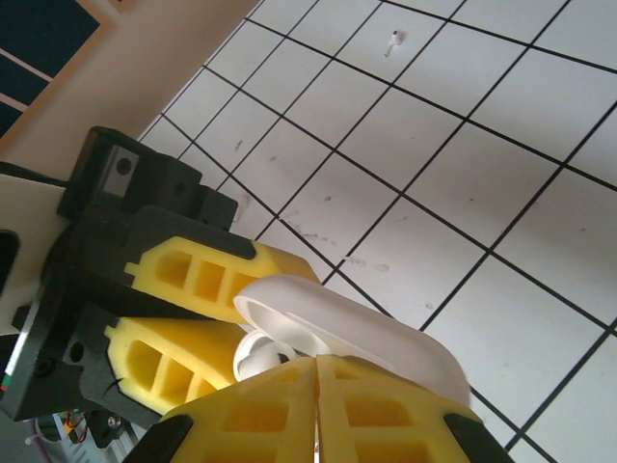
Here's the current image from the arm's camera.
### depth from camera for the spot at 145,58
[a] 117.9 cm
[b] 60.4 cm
b

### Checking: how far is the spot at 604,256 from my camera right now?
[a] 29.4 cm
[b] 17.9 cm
a

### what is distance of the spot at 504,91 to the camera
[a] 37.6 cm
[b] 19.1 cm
a

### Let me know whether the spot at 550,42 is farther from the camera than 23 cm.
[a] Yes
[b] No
a

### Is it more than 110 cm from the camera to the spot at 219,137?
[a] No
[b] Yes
a

